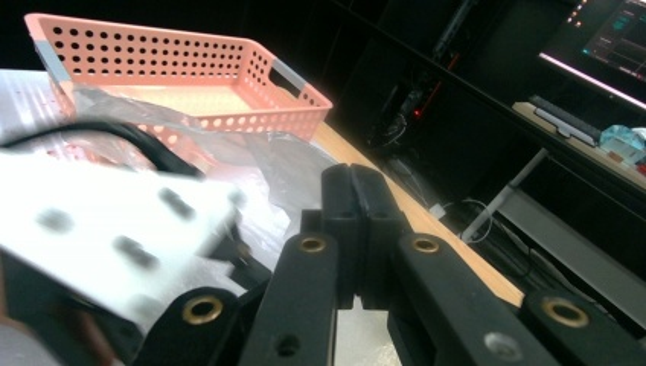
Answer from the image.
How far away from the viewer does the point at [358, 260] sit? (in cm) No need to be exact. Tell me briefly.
8 centimetres or so.

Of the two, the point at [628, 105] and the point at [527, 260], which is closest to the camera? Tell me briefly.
The point at [628, 105], by the look of it.

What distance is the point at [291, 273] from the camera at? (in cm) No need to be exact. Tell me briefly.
Its depth is about 6 centimetres.

